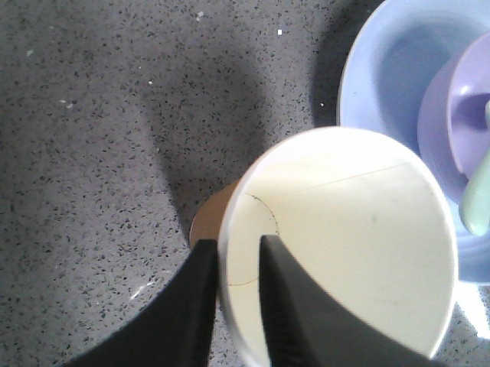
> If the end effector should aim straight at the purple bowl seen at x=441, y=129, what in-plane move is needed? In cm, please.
The offset is 12.5 cm to the right and 0.8 cm up.
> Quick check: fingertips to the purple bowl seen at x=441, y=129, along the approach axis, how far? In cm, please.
12.2 cm more.
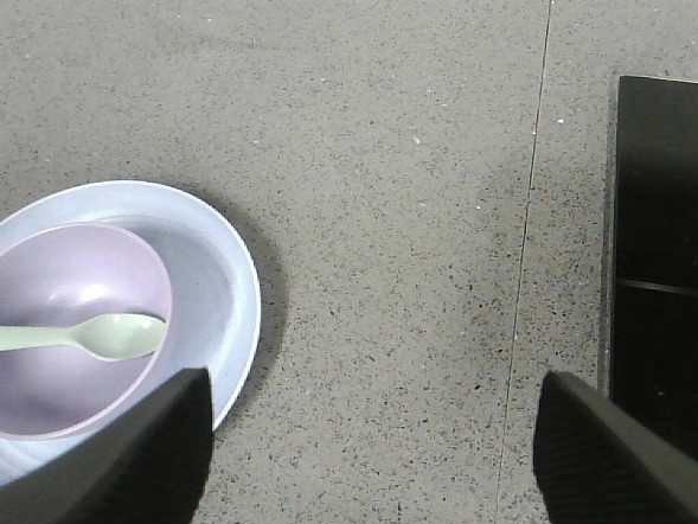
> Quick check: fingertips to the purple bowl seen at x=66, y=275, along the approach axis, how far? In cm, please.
28.2 cm more.
